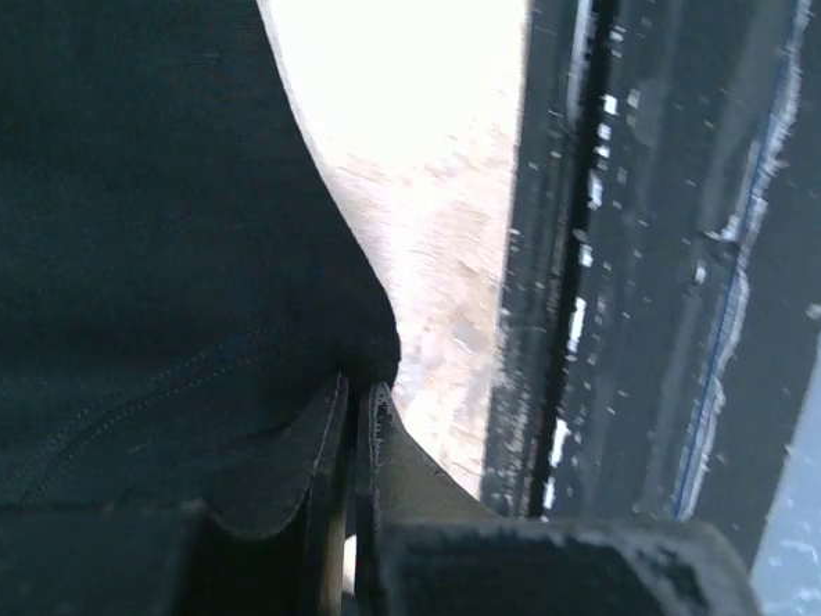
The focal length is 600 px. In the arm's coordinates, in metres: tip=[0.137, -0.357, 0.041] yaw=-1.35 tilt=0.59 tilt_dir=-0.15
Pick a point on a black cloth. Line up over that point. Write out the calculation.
Black cloth: at (88, 294)
Going straight down, the gripper lands at: (339, 350)
Offset right in the picture ≈ -0.064 m
Offset up in the picture ≈ 0.021 m
Picture right, in the arm's axes = (cos(yaw), sin(yaw)) = (cos(-1.35), sin(-1.35)) = (0.219, -0.976)
Picture up, in the arm's axes = (-sin(yaw), cos(yaw)) = (0.976, 0.219)
Move = offset right × picture right + offset up × picture up = -0.064 × (0.219, -0.976) + 0.021 × (0.976, 0.219) = (0.006, 0.067) m
New position = tip + move = (0.137, -0.357) + (0.006, 0.067) = (0.143, -0.290) m
Length of the move = √(0.006² + 0.067²) = 0.067 m
Already lined up (within 0.02 m)? 0.067 ≥ 0.02, so no
